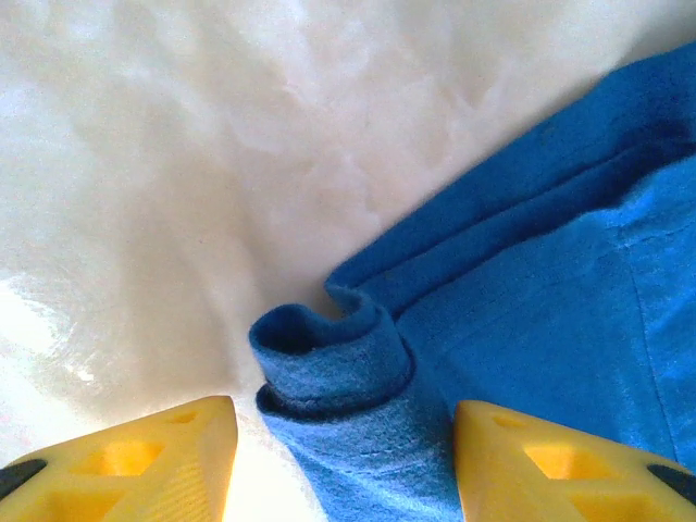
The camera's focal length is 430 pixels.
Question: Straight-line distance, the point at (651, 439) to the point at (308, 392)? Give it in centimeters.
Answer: 11.8 cm or so.

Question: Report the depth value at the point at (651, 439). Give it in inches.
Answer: Looks like 5.2 in.

